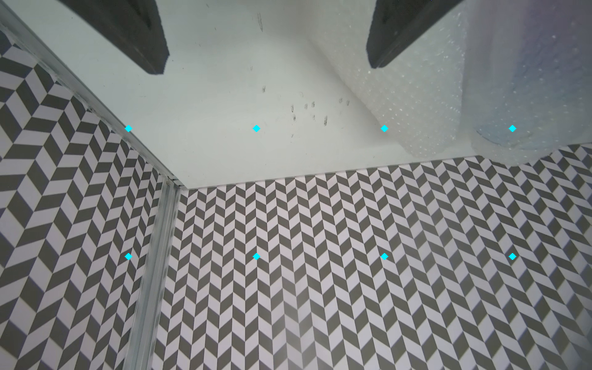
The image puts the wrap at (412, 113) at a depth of 22.1 cm.
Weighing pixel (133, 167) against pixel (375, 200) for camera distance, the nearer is pixel (133, 167).
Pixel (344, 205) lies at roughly 49.4 cm from the camera.
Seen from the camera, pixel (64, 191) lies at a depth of 29.3 cm.
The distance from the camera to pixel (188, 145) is 39.0 cm.
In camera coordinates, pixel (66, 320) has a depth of 27.7 cm.
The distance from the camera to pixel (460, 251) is 43.5 cm.
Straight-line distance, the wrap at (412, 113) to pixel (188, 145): 36.2 cm.
